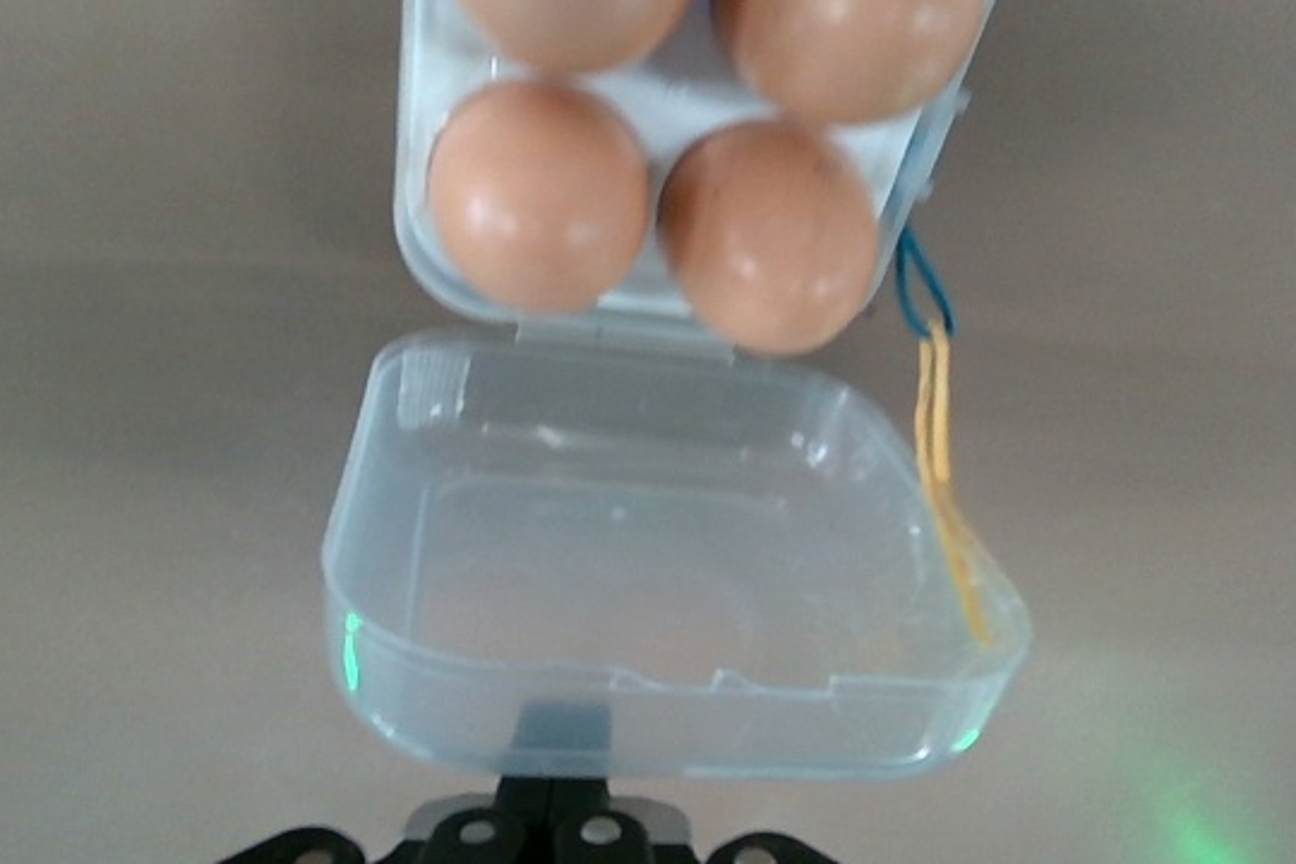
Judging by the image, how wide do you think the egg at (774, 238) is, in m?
Roughly 0.04 metres.
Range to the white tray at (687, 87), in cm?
Around 18 centimetres.
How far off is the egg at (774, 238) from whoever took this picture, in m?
0.18 metres or so.
